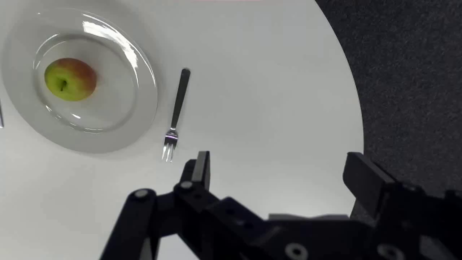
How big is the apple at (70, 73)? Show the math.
Real size ~ 6.6 cm
Edge pixels: (70, 58), (70, 101)
Size in pixels = 101 - 58 = 43 px
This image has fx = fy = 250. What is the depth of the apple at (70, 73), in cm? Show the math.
Distance from the camera = focal length * real size / size in pixels = 250 * 6.6 / 43 = 38.4 cm
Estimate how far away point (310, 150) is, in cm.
52.5
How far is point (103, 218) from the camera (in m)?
0.574
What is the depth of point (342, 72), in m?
0.461
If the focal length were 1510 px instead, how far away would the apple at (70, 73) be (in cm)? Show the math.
Distance from the camera = focal length * real size / size in pixels = 1510 * 6.6 / 43 = 231.8 cm
